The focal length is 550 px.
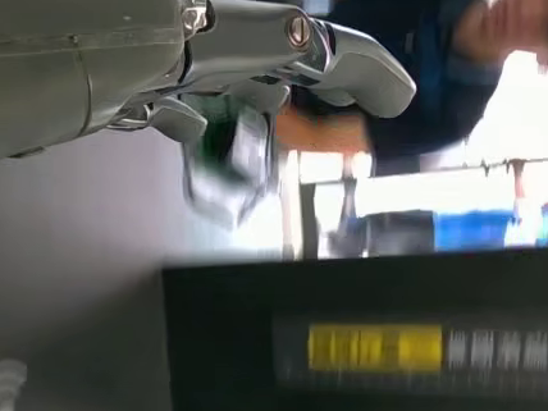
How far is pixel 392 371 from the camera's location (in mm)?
385

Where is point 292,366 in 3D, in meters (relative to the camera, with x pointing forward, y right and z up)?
(0.412, 0.014, -0.122)

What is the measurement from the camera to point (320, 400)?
1.323ft

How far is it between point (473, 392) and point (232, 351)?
18.0 cm

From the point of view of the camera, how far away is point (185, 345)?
0.45 meters

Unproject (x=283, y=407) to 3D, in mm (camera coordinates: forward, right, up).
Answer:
(414, 7, -155)

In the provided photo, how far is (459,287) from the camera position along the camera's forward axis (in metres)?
0.37

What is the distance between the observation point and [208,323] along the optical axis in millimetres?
441

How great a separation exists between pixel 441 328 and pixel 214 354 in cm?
17.8

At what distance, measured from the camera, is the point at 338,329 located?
0.40m

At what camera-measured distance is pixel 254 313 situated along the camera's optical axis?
0.43m

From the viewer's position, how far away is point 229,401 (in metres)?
0.43

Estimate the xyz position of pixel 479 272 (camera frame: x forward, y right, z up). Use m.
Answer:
(0.366, 0.137, -0.045)

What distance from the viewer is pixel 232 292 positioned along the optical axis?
435 millimetres
